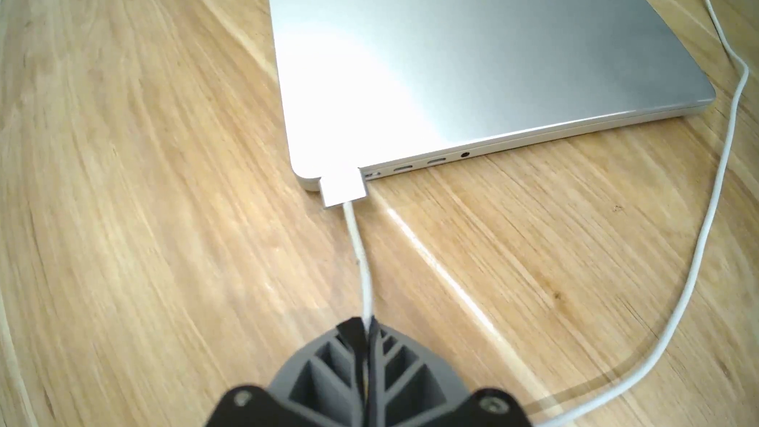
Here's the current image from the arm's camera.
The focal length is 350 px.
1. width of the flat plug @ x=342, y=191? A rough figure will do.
approximately 0.02m
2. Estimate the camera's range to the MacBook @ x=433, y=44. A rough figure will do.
approximately 0.17m
